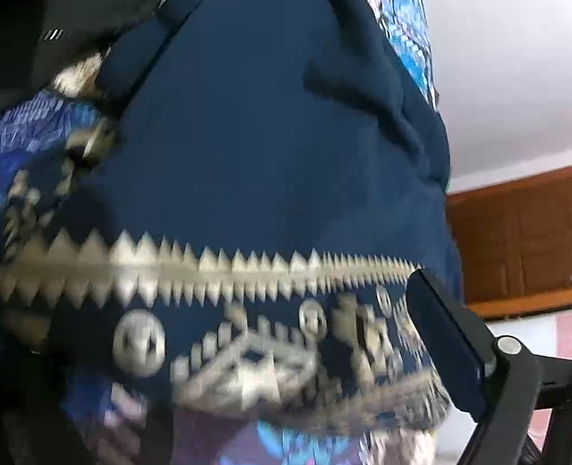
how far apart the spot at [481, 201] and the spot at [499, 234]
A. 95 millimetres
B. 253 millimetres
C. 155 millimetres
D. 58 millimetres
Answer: B
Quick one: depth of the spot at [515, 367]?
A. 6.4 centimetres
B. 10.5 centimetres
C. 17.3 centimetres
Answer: A
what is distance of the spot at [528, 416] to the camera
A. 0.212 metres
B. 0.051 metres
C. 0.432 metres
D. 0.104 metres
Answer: B
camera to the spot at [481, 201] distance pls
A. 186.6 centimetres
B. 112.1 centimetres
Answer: A
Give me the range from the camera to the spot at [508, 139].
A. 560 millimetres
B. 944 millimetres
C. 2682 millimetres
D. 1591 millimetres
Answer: D
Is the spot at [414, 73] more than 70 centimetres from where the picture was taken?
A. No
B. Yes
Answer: A
